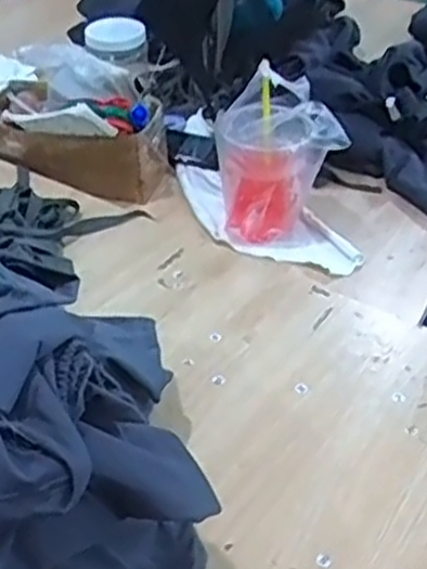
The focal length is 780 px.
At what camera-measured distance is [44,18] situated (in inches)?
66.65

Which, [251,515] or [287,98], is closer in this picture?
[251,515]

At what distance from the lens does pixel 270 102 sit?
3.078ft

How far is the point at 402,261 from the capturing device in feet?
3.139

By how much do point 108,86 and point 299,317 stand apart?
16.40 inches

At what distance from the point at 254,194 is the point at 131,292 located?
0.203 meters

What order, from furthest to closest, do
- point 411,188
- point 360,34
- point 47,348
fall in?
point 360,34, point 411,188, point 47,348

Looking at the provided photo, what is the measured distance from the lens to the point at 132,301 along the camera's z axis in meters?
0.833

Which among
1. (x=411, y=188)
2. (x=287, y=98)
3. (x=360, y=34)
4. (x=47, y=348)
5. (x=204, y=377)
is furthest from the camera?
(x=360, y=34)

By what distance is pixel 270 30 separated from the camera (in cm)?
124.8

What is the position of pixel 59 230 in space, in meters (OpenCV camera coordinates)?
(-0.178, -0.061, 0.897)

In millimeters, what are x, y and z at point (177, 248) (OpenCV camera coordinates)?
(-41, -39, 885)

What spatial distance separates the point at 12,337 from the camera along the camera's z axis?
0.493 metres

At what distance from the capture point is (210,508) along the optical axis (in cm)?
50.7

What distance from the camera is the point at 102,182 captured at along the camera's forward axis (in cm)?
102.5

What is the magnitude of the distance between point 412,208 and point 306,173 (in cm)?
18.4

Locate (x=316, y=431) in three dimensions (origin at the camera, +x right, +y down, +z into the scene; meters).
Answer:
(0.091, 0.130, 0.678)

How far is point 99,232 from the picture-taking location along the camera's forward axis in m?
0.915

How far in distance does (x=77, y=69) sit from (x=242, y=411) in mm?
528

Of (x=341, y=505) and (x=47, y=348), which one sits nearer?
(x=47, y=348)

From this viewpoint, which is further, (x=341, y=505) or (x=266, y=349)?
(x=266, y=349)

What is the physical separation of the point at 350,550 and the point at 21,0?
56.32 inches

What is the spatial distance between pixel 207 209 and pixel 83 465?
59.6 centimetres
